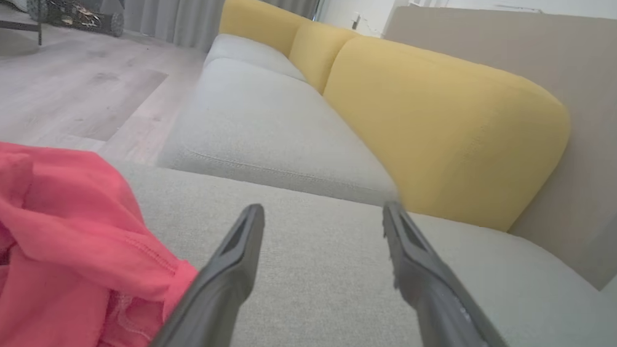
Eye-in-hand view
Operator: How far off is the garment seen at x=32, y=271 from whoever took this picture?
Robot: approximately 6.7 in
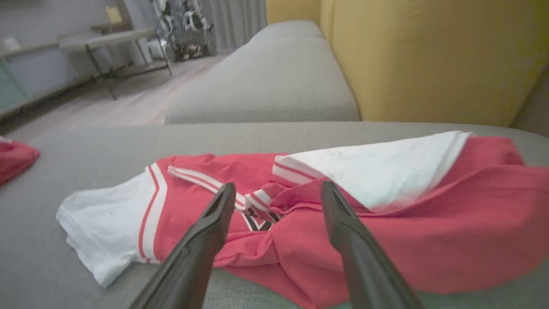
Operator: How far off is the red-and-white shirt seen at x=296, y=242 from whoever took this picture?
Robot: approximately 5.9 in
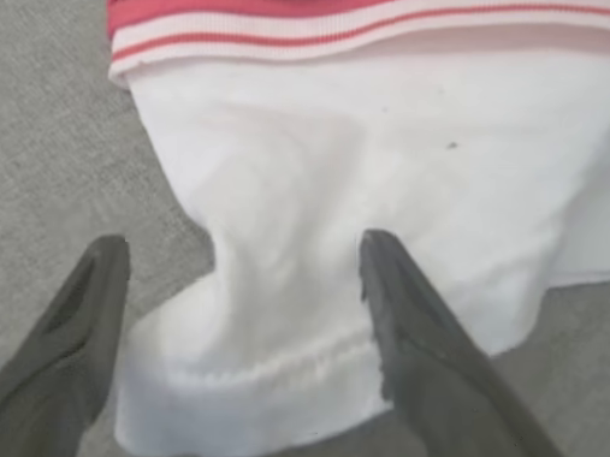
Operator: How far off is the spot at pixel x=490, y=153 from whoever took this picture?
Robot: approximately 5.1 in
